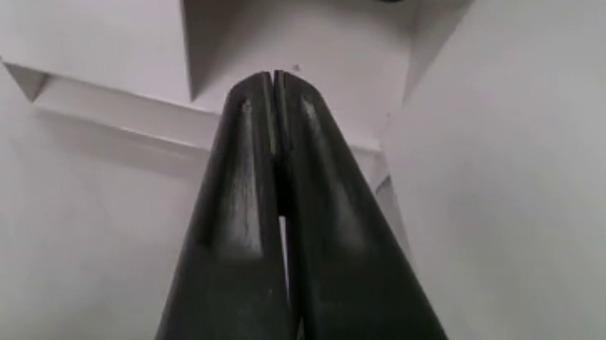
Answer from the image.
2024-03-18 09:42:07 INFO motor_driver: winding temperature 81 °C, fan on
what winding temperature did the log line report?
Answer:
the log line reported a winding temperature of 81 °c.
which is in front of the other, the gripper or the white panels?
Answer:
the gripper
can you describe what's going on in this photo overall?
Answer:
it's a slightly blurry view down a dark gripper pointing at some plain white panels and ledges, which look like part of a cabinet or shelf unit. nearly everything else is white or pale grey, and there's just a bit of something dark at the top edge.
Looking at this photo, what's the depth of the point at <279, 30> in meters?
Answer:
0.762 metres.
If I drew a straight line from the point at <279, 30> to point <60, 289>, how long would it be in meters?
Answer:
Somewhere around 0.502 metres.
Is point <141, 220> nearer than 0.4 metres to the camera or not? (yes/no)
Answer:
no
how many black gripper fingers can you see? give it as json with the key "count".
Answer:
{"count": 2}
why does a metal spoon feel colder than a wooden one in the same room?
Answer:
metal conducts heat away from your hand faster than wood does, so it feels colder even at the same temperature.
